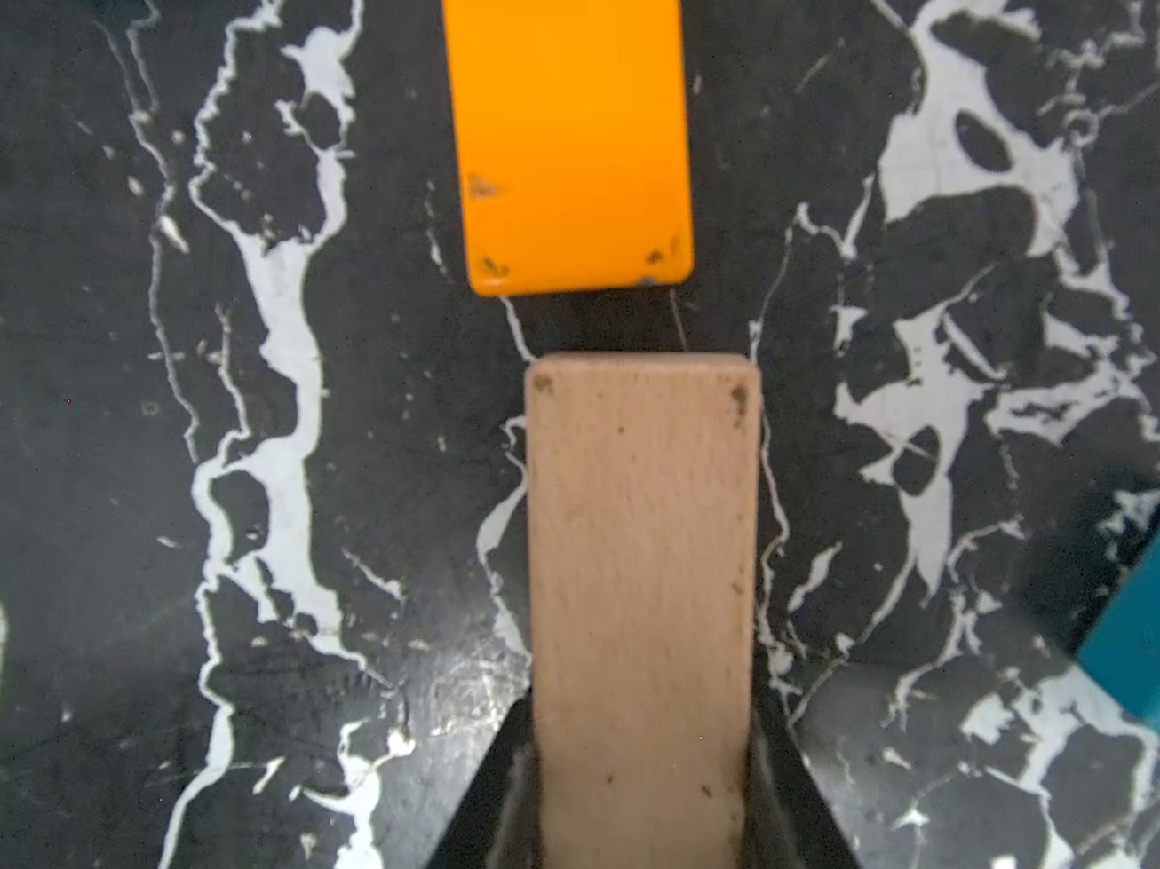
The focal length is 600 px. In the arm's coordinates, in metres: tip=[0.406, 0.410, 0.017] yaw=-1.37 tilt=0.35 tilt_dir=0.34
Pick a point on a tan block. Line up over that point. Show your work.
Tan block: pixel (639, 539)
Going straight down, the gripper lands at: (652, 728)
Gap right in the image ≈ -0.001 m
Gap up in the image ≈ 0.037 m
Image right, in the arm's axes = (cos(yaw), sin(yaw)) = (cos(-1.37), sin(-1.37)) = (0.199, -0.980)
Image up, in the arm's axes = (-sin(yaw), cos(yaw)) = (0.980, 0.199)
Move = gap right × image right + gap up × image up = -0.001 × (0.199, -0.980) + 0.037 × (0.980, 0.199) = (0.036, 0.008) m
New position = tip + move = (0.406, 0.410) + (0.036, 0.008) = (0.442, 0.418) m
Length of the move = √(0.036² + 0.008²) = 0.037 m
Lined up already (within 0.02 m)? 0.037 ≥ 0.02, so no
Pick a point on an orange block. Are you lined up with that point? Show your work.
Orange block: pixel (568, 60)
Going straight down, the gripper lands at: (652, 728)
Gap right in the image ≈ -0.010 m
Gap up in the image ≈ 0.088 m
Image right, in the arm's axes = (cos(yaw), sin(yaw)) = (cos(-1.37), sin(-1.37)) = (0.199, -0.980)
Image up, in the arm's axes = (-sin(yaw), cos(yaw)) = (0.980, 0.199)
Move = gap right × image right + gap up × image up = -0.010 × (0.199, -0.980) + 0.088 × (0.980, 0.199) = (0.084, 0.027) m
New position = tip + move = (0.406, 0.410) + (0.084, 0.027) = (0.490, 0.437) m
Length of the move = √(0.084² + 0.027²) = 0.088 m
Lined up (within 0.02 m)? 0.088 ≥ 0.02, so no
